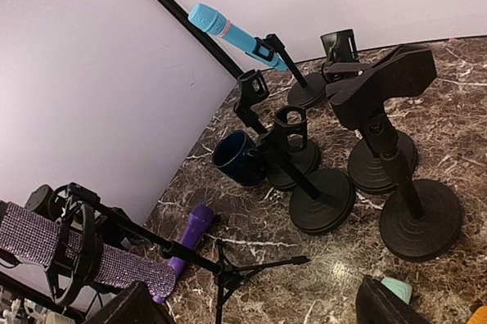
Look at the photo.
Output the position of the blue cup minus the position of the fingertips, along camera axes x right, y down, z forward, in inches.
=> (-1.2, -1.8, 16.3)
